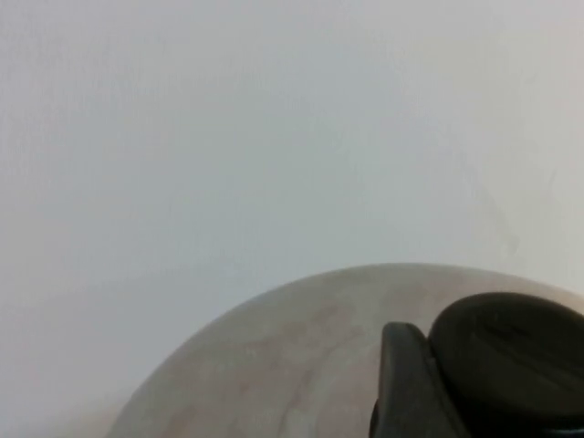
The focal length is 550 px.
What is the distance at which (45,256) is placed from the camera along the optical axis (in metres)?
0.263

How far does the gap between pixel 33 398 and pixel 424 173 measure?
0.269 metres

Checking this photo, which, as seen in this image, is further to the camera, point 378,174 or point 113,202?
point 378,174

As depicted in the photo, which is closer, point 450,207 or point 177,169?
point 177,169

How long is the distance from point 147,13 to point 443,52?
0.186m

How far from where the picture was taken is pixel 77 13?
23.1 centimetres

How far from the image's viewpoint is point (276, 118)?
0.983ft

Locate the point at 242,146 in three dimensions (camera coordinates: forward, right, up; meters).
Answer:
(0.295, -0.025, 0.043)

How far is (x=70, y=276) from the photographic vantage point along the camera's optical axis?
10.69 inches

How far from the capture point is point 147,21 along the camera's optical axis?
24.4 cm

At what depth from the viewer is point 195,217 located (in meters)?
0.294

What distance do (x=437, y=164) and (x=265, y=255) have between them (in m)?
0.137

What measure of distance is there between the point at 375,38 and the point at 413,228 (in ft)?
0.440

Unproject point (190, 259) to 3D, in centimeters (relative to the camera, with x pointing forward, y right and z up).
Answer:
(30.1, -5.4, -1.8)

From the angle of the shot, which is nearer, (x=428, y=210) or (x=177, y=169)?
(x=177, y=169)

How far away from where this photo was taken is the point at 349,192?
348 millimetres

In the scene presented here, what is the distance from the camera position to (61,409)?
0.293m
